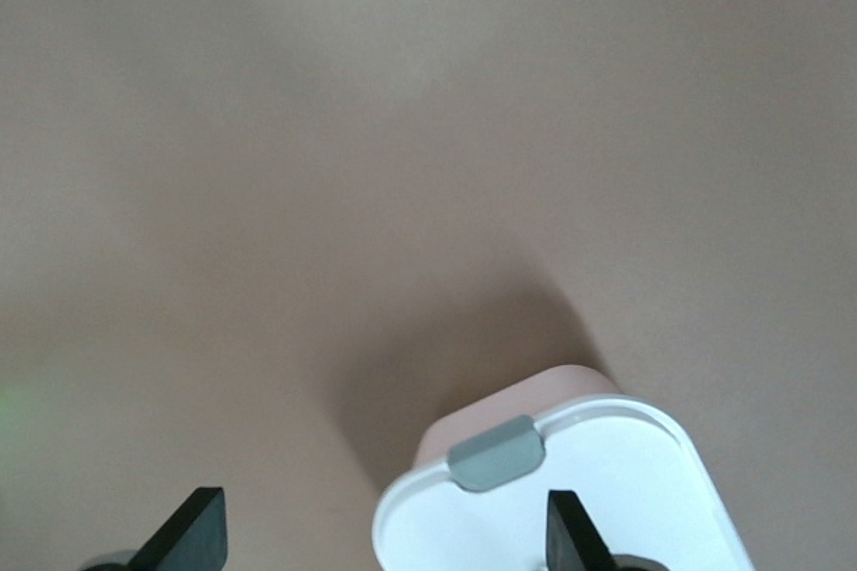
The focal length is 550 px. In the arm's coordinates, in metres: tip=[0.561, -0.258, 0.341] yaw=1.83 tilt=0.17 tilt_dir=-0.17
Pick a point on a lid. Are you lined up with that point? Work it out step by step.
Lid: at (458, 549)
Spot straight below the gripper: (436, 288)
Offset right in the picture ~ 0.021 m
Offset up in the picture ~ -0.159 m
Picture right, in the arm's axes = (cos(yaw), sin(yaw)) = (cos(1.83), sin(1.83)) = (-0.256, 0.967)
Picture up, in the arm's axes = (-sin(yaw), cos(yaw)) = (-0.967, -0.256)
Move = offset right * picture right + offset up * picture up = 0.021 * (-0.256, 0.967) + (-0.159) * (-0.967, -0.256) = (0.148, 0.061) m
Goal = tip + move = (0.561, -0.258) + (0.148, 0.061) = (0.709, -0.197) m
Length of the move = sqrt(0.148**2 + 0.061**2) = 0.160 m
Lined up (within 0.02 m)? 0.160 >= 0.02, so no
